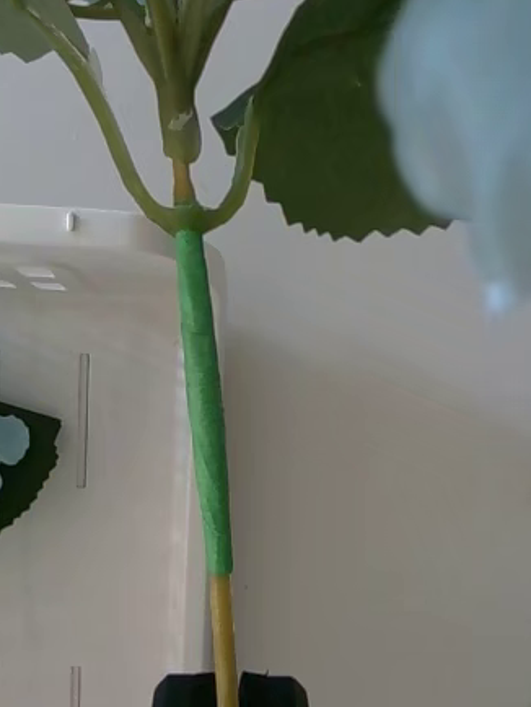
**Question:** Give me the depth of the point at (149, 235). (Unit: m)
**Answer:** Around 0.244 m.

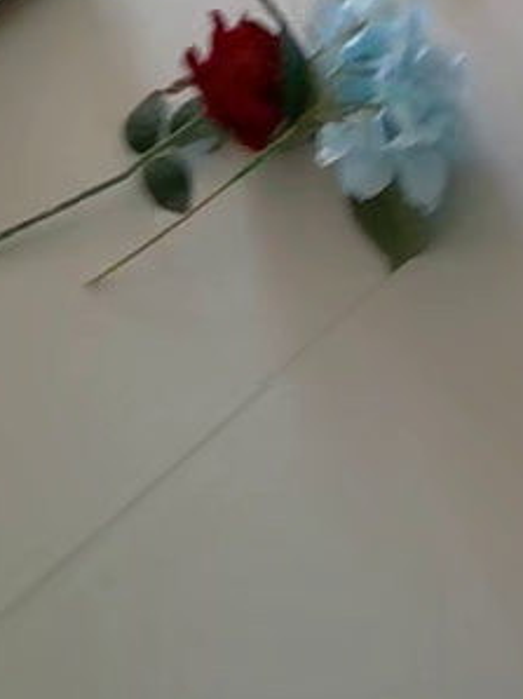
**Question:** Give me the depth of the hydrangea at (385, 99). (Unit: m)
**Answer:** Around 0.498 m.

